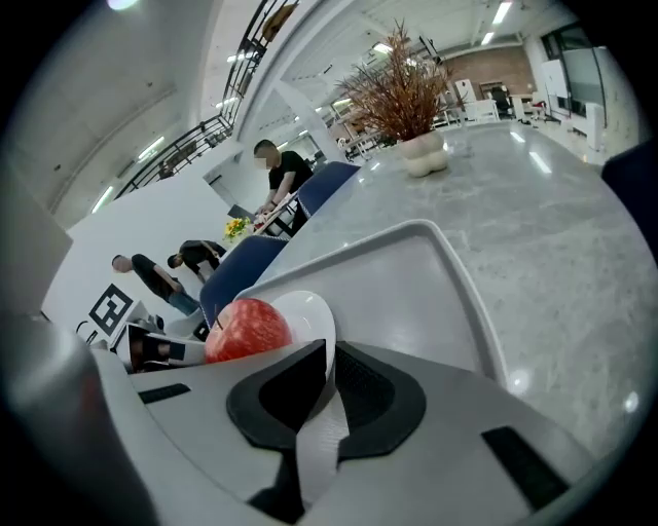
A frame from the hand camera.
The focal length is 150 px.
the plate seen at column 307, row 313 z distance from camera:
16.0 cm
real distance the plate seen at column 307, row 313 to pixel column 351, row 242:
14.4 cm
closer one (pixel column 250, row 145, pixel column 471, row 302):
Pixel column 471, row 302
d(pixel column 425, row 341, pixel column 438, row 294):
4.0 cm
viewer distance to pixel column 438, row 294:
11.1 cm
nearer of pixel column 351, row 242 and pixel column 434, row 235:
Pixel column 434, row 235
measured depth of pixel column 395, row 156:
46.4 cm
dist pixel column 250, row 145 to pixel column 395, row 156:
503.3 cm
